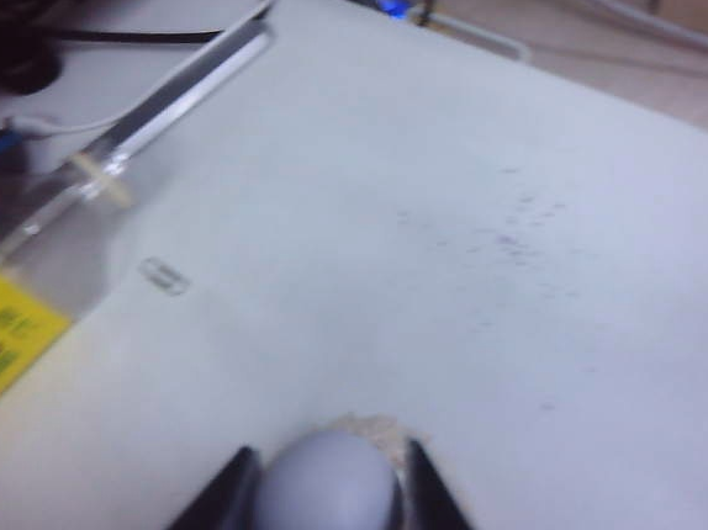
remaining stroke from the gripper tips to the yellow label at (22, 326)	10.5 cm
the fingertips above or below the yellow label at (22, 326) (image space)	below
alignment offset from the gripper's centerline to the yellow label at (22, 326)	13.1 cm to the left, 5.5 cm down
